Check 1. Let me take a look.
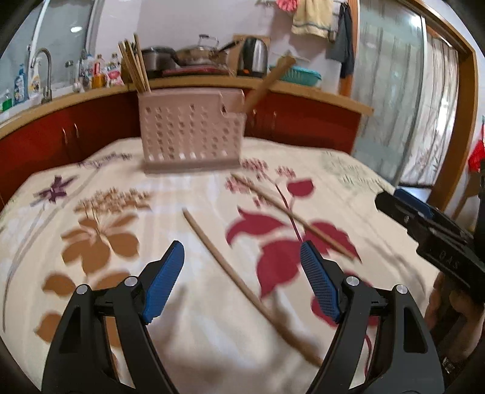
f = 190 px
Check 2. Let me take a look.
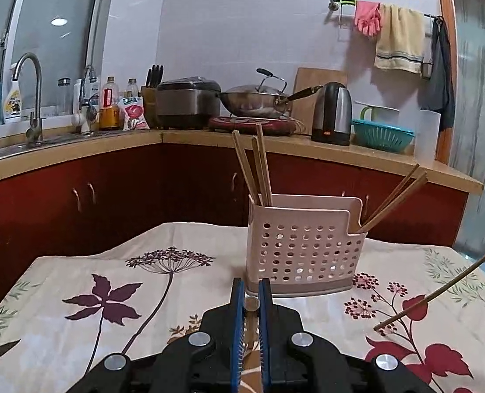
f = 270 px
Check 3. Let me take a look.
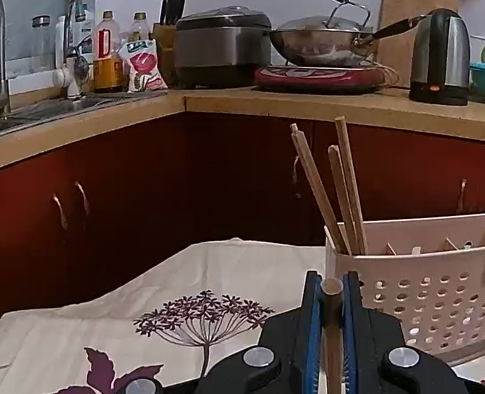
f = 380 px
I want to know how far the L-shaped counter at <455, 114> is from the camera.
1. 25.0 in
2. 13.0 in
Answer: 1.
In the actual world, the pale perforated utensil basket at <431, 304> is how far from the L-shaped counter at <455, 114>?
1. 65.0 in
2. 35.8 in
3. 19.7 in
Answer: 3.
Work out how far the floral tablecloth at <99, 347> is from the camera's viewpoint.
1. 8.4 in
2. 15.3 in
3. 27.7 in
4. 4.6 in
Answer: 2.
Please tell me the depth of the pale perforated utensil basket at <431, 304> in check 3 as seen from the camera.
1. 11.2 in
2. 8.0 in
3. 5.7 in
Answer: 1.
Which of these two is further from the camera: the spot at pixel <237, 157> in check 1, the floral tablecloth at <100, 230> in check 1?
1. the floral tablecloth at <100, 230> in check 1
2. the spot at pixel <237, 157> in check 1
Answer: 2.
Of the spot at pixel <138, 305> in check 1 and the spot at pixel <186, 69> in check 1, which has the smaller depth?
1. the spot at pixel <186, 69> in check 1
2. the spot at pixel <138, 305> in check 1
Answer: 2.
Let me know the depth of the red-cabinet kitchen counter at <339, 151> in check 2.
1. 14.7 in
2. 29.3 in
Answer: 2.
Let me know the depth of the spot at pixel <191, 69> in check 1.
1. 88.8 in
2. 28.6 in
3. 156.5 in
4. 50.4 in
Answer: 2.
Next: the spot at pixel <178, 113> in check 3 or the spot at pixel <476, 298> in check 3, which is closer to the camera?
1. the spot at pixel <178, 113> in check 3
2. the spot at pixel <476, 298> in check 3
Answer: 2.
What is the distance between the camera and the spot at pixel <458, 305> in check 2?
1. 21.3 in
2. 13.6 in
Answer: 2.
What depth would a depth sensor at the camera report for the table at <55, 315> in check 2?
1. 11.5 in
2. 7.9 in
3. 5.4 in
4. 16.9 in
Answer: 1.
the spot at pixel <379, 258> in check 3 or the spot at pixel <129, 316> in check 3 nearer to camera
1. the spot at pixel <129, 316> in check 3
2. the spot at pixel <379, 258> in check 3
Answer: 2.
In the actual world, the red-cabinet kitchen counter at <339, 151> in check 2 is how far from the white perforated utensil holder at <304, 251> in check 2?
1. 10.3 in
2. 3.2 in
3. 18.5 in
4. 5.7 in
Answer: 3.
